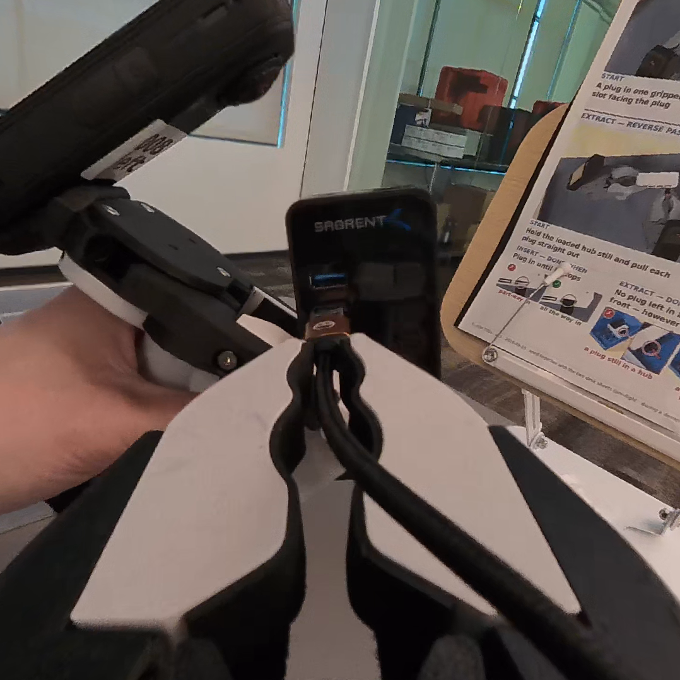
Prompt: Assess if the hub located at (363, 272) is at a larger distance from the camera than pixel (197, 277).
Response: Yes

